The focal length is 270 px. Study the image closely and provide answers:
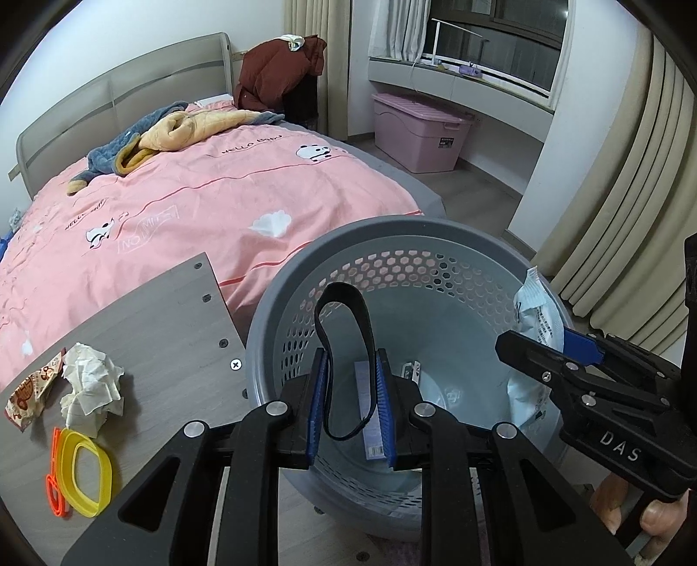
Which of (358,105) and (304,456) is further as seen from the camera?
(358,105)

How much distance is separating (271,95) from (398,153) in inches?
39.07

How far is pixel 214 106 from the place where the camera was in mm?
1117

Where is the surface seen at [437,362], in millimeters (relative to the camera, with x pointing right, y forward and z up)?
(132, 383, -99)

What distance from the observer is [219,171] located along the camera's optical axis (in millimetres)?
476

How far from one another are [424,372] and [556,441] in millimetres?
287

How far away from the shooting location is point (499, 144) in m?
1.46

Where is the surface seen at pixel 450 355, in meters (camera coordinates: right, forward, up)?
(0.140, 0.348, -0.080)

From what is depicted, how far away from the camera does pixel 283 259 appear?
381 millimetres

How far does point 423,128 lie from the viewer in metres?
1.35

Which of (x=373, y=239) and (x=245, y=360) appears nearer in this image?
(x=245, y=360)

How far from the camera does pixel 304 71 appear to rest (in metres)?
0.99

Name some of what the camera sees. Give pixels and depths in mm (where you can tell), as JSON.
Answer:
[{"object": "grey perforated waste basket", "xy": [436, 235], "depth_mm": 251}, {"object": "package", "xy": [374, 441], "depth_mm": 322}, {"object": "orange strip", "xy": [55, 479]}, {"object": "crumpled tissue", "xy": [89, 383]}, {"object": "snack wrapper", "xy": [31, 392]}, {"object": "pink cover", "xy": [196, 205], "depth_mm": 387}]

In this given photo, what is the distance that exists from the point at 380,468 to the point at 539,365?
11.76 inches

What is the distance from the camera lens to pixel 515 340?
12.0 centimetres

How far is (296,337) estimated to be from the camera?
0.23 m

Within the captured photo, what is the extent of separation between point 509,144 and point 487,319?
183.5 centimetres

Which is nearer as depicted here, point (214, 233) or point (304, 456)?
point (304, 456)
